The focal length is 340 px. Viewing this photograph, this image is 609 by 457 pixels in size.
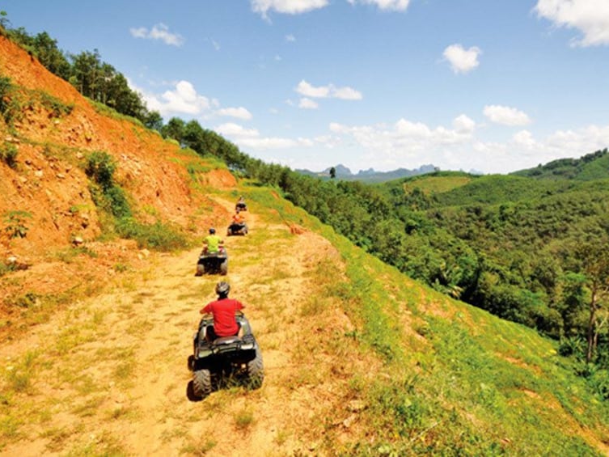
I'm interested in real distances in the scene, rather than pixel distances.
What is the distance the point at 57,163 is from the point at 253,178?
125 feet

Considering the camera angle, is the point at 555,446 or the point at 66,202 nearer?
the point at 555,446

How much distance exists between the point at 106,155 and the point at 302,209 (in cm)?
2774

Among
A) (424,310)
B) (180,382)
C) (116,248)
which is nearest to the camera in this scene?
(180,382)

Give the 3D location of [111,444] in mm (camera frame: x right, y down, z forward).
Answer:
(-2954, 3345, 5504)

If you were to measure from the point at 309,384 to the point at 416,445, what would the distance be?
7.82 feet

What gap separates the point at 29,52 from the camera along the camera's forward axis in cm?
2292

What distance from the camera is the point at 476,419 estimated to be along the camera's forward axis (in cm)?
644

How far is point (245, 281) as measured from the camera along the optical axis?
12.7 meters

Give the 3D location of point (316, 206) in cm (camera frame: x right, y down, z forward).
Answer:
(212, -338, 5204)

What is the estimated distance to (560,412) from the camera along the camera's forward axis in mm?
13035

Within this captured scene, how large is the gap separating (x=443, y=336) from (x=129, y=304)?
12.2 metres

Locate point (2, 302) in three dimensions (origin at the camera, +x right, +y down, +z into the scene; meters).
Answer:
(-7.46, 1.83, 9.12)

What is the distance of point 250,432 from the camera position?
18.3 ft

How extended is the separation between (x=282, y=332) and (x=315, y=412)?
3175mm

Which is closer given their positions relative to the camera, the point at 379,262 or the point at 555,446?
the point at 555,446

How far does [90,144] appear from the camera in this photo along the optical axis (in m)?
19.5

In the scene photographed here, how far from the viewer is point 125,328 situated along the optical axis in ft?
29.9

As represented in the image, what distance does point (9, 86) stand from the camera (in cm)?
1624

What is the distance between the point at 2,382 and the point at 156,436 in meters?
3.60

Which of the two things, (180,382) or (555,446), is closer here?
(180,382)

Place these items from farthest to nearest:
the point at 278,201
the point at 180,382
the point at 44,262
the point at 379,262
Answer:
the point at 278,201
the point at 379,262
the point at 44,262
the point at 180,382

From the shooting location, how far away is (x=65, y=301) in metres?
10.1
